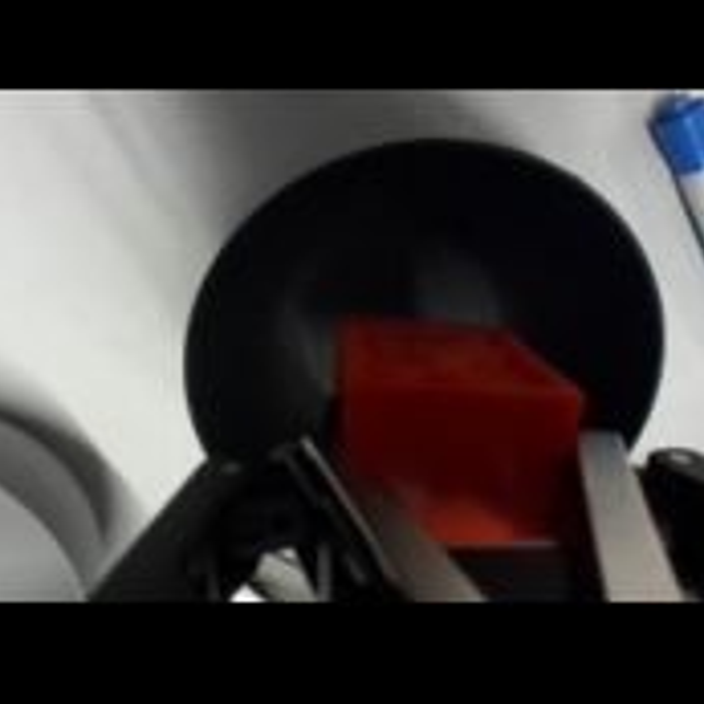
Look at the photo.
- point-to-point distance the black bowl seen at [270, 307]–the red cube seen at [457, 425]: 12.8 cm
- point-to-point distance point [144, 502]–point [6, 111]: 20.4 cm
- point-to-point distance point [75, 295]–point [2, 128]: 7.6 cm
